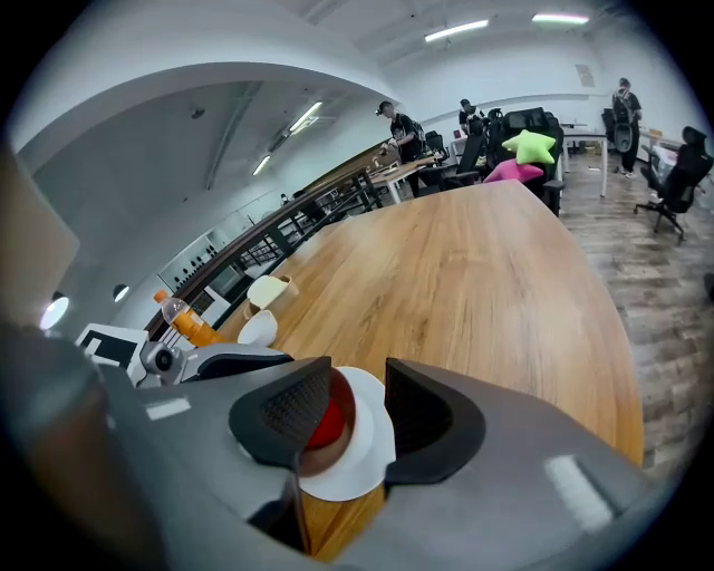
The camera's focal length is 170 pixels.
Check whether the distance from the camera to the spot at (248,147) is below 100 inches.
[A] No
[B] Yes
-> A
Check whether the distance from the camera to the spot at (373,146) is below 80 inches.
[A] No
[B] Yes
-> A
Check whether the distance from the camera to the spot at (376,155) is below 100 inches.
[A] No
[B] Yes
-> A
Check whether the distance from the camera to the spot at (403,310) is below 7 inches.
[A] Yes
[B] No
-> B
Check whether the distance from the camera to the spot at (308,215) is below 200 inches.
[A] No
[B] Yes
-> B
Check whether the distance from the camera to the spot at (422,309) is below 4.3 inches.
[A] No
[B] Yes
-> A
